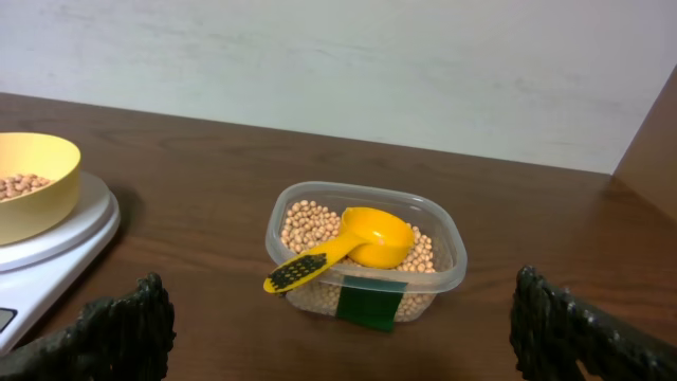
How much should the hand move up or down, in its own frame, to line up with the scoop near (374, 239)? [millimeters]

down by 83

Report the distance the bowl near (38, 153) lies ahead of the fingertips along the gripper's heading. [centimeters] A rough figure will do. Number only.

22

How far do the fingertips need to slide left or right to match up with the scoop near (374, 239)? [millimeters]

right by 31

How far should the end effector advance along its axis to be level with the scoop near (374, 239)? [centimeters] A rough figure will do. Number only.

17

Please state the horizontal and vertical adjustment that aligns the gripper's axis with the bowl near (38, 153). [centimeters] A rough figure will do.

left by 27, down by 3

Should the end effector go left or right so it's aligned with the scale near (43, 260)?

left

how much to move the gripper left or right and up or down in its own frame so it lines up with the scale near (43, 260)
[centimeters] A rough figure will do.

left by 23, down by 9

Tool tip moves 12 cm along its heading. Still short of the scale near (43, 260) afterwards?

yes

